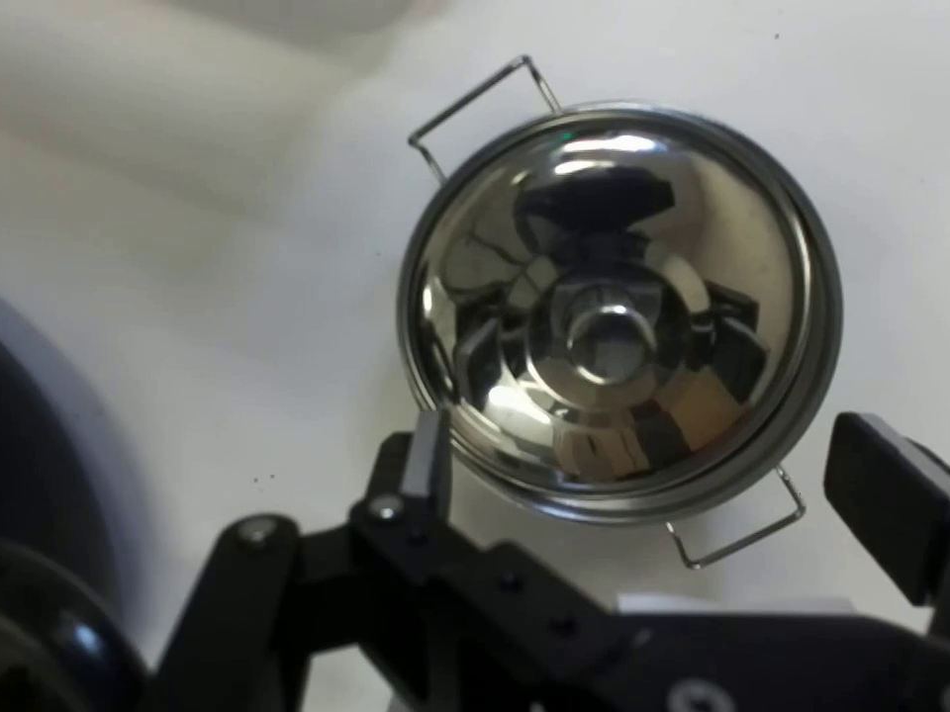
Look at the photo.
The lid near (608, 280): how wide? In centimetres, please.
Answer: 9.5 centimetres.
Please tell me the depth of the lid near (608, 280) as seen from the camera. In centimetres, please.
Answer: 17.0 centimetres.
